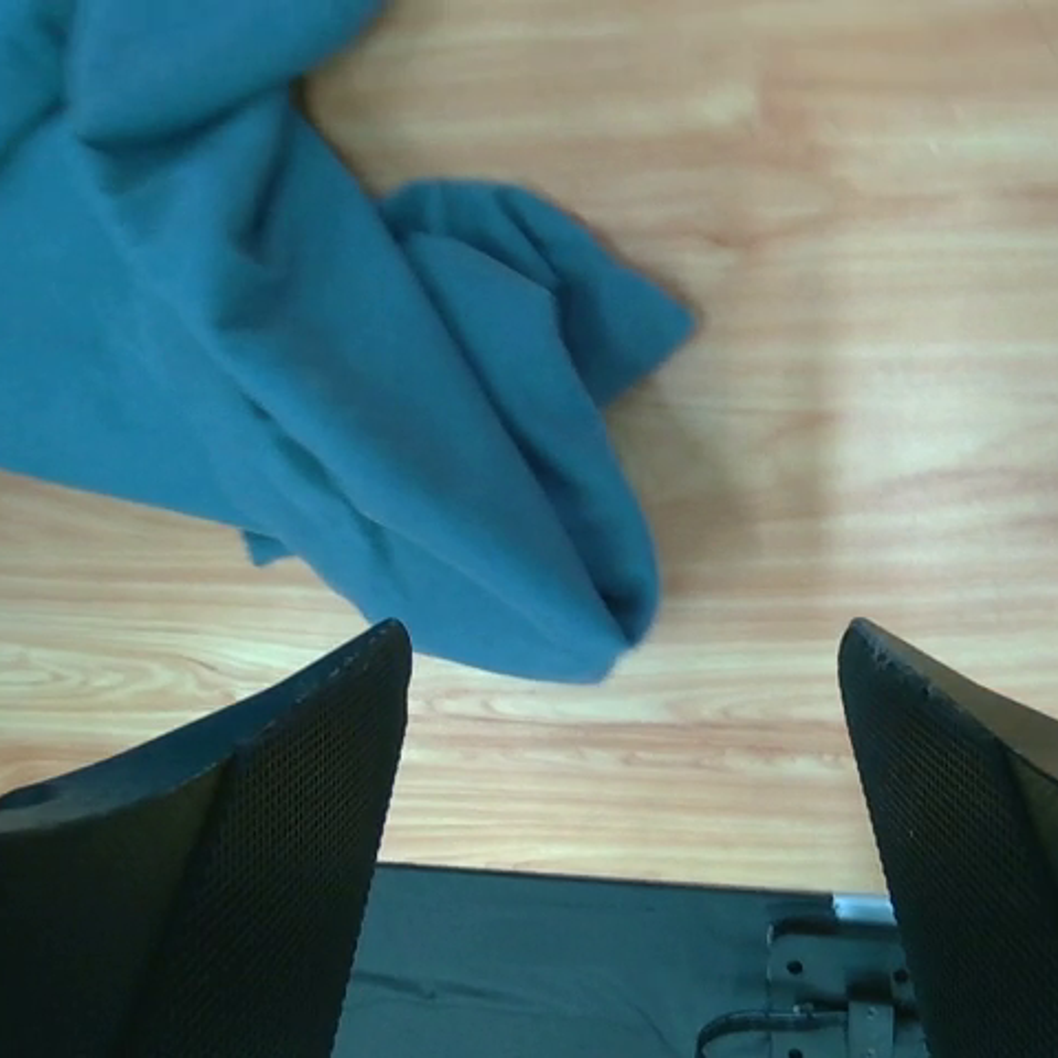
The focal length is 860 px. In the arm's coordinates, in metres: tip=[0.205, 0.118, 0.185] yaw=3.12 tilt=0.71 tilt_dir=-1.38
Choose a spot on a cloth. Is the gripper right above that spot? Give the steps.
Cloth: pixel (188, 325)
Where the gripper would land: (714, 503)
Error right in the image ≈ -0.141 m
Error up in the image ≈ 0.060 m
Image right, in the arm's axes = (cos(yaw), sin(yaw)) = (cos(3.12), sin(3.12)) = (-1.000, 0.022)
Image up, in the arm's axes = (-sin(yaw), cos(yaw)) = (-0.022, -1.000)
Move = error right * image right + error up * image up = -0.141 * (-1.000, 0.022) + 0.060 * (-0.022, -1.000) = (0.140, -0.063) m
Goal = tip + move = (0.205, 0.118) + (0.140, -0.063) = (0.345, 0.055) m
Length of the move = sqrt(0.140^2 + (-0.063)^2) = 0.154 m
Lined up (within 0.02 m)? 0.154 >= 0.02, so no
